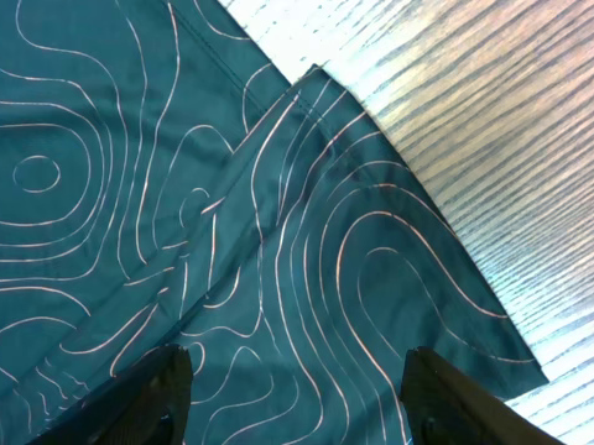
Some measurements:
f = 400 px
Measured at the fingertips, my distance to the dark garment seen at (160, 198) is one hundred fifty millimetres.
